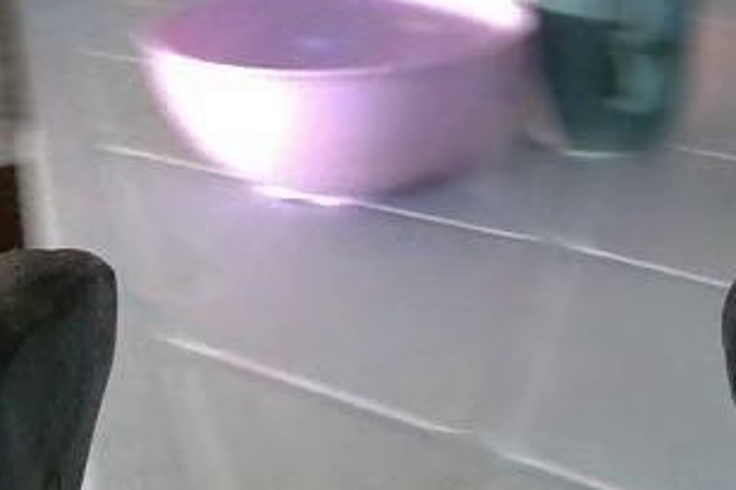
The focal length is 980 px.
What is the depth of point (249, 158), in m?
0.347
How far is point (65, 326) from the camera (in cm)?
8.6
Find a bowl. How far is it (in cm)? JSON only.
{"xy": [335, 77], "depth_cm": 31.6}
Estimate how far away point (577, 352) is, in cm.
28.4
